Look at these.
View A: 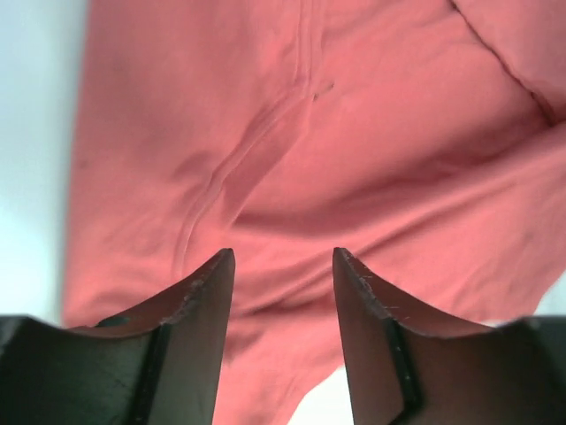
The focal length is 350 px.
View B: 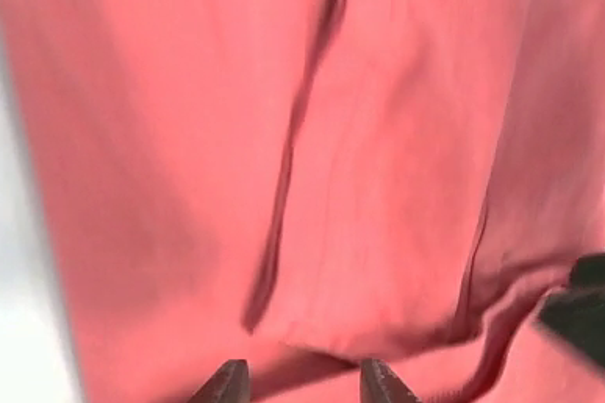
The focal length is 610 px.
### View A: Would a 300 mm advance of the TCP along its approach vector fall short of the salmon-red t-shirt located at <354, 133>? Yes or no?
no

